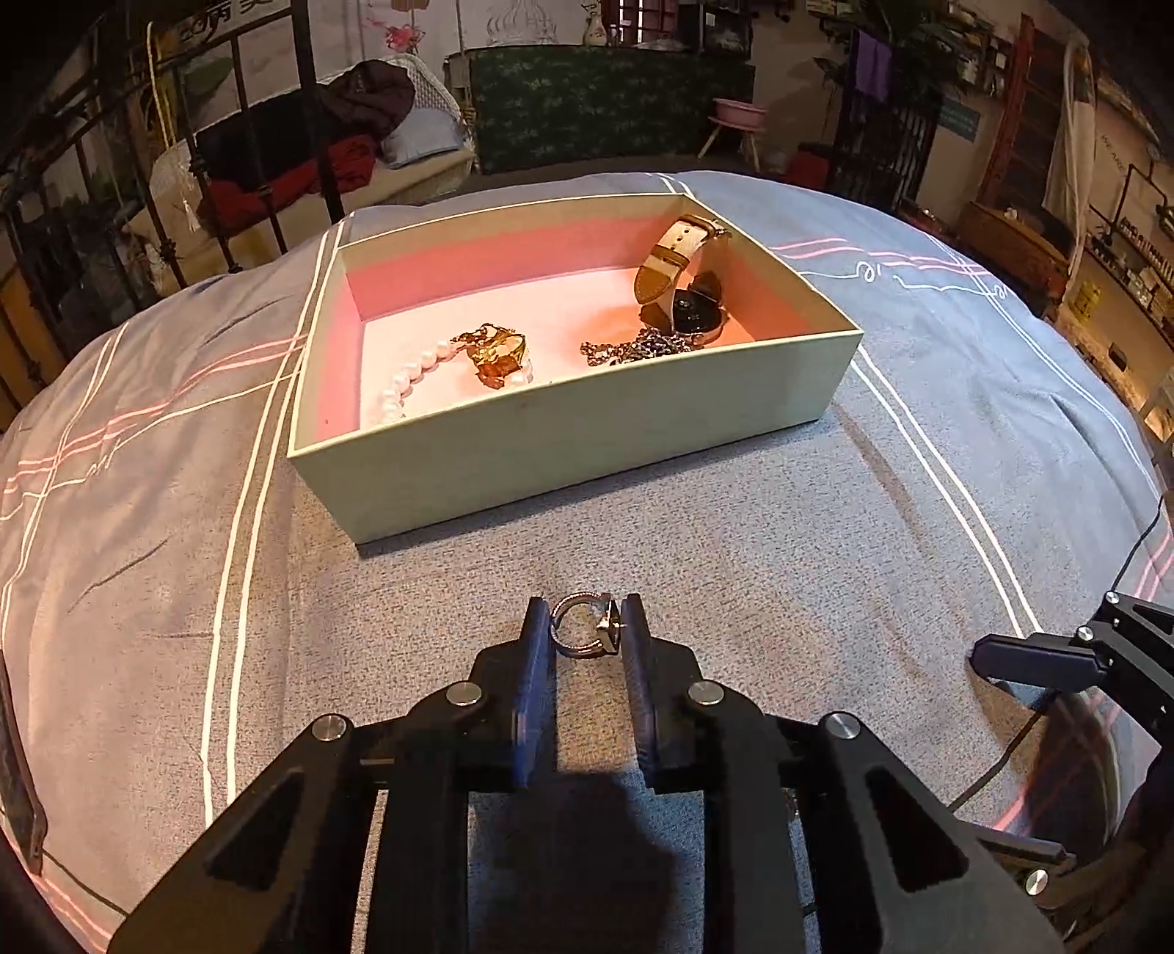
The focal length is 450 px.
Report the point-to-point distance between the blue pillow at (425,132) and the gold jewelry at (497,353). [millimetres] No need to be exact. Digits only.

1443

